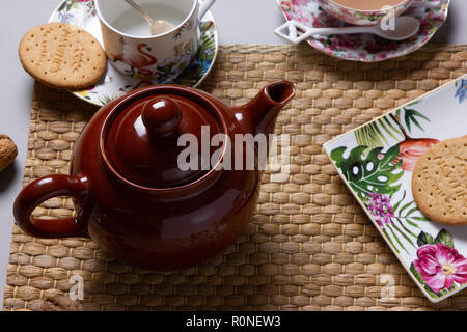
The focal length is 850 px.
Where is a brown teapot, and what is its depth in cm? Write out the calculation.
Pixel: (155, 178)
Edge pixels: (24, 230), (294, 93)
Apparent size = sqrt((294 - 24)**2 + (230 - 93)**2) = 303 px
Real size ~ 21.4 cm
Depth = focal length * real size / apparent size = 850 * 21.4 / 303 = 60.0 cm
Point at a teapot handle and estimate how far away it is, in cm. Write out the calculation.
Pixel: (43, 195)
Edge pixels: (22, 228), (85, 177)
Apparent size = sqrt((85 - 22)**2 + (228 - 177)**2) = 81 px
Real size ~ 5.7 cm
Depth = focal length * real size / apparent size = 850 * 5.7 / 81 = 59.8 cm
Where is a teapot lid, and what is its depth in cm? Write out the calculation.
Pixel: (159, 140)
Edge pixels: (107, 156), (218, 122)
Apparent size = sqrt((218 - 107)**2 + (156 - 122)**2) = 116 px
Real size ~ 7.8 cm
Depth = focal length * real size / apparent size = 850 * 7.8 / 116 = 57.2 cm
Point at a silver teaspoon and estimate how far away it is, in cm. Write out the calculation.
Pixel: (306, 32)
Edge pixels: (275, 32), (419, 27)
Apparent size = sqrt((419 - 275)**2 + (32 - 27)**2) = 144 px
Real size ~ 13.1 cm
Depth = focal length * real size / apparent size = 850 * 13.1 / 144 = 77.3 cm
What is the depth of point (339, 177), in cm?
73.4
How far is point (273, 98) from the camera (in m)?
0.625
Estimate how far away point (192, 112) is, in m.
0.586
